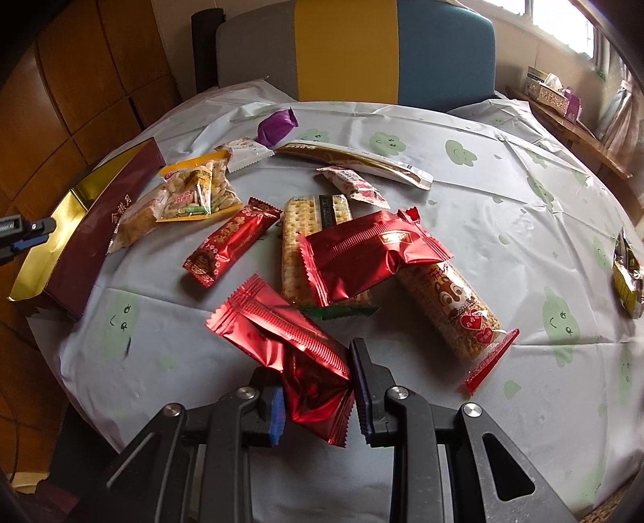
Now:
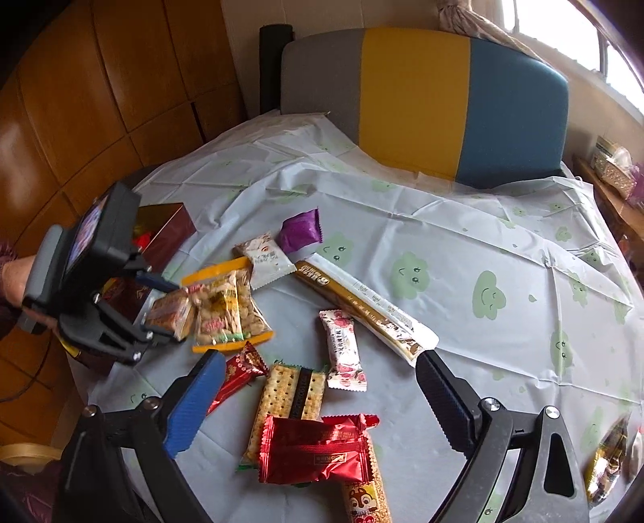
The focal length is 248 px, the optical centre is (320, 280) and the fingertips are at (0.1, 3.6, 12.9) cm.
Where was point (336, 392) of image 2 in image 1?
[362, 209]
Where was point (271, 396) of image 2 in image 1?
[295, 225]
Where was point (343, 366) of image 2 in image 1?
[360, 186]
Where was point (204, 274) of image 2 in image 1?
[182, 165]
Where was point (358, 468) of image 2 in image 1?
[431, 251]
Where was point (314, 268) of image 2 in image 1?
[299, 143]
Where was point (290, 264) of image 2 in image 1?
[268, 150]
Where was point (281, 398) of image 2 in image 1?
[307, 224]
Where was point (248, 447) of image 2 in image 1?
[283, 284]
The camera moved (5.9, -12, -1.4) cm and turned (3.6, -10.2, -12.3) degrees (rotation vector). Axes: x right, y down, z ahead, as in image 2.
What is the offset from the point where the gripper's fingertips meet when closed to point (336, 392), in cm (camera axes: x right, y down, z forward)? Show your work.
Match in image 1: (362, 209)
Lens distortion: small
Without the rotation = (362, 209) rotated by (-3.6, 10.2, 12.3) degrees = (421, 238)
Parallax in y = 238 - 392 = -154 px
Pixels from centre = 238 - 280 = -42 px
Depth = (focal length * move down - pixels from centre * move ahead) / parallax = (248 * (-12) - (-42) * (-1.4)) / (-154) = (-2976 - 58.8) / (-154) = -3034.8 / (-154) = 19.7 cm
Right of the camera: about 1.4 cm
Down from the camera: about 9.6 cm
Offset = (right, down, depth) - fingertips = (1.4, 9.6, 19.7) - (0.1, 3.6, 12.9) = (1.3, 6.0, 6.8) cm
Is that point where the fingertips would close? no
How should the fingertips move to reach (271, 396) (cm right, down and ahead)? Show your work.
Match in image 1: (295, 225)
Lens distortion: too large to triangulate
Depth: about 18.2 cm
Right of the camera: about -3.9 cm
Down from the camera: about 9.4 cm
Offset = (right, down, depth) - fingertips = (-3.9, 9.4, 18.2) - (0.1, 3.6, 12.9) = (-4.0, 5.8, 5.3) cm
Is that point where the fingertips would close? no
